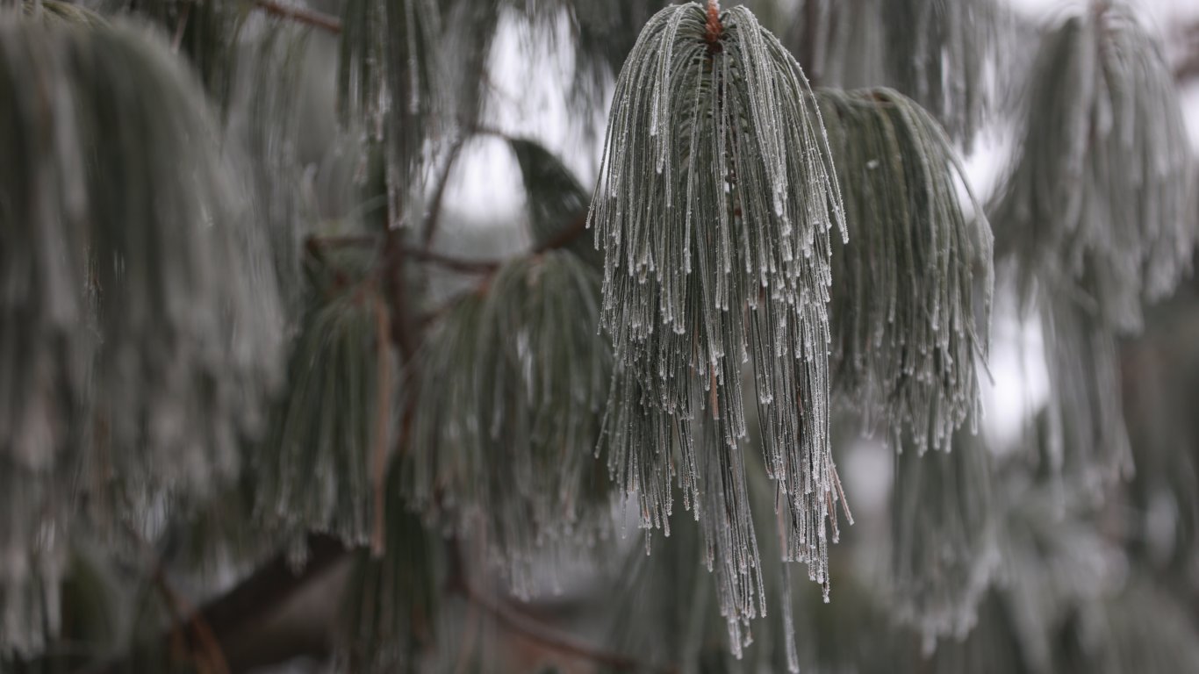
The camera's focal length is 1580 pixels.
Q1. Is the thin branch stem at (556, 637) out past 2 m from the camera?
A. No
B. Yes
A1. A

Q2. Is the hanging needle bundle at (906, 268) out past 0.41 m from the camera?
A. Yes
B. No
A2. A

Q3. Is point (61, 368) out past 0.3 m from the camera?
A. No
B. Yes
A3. B

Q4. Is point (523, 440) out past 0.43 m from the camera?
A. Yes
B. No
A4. A

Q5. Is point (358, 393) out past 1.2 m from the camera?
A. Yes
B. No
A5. B

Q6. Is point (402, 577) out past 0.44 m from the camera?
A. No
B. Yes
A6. B

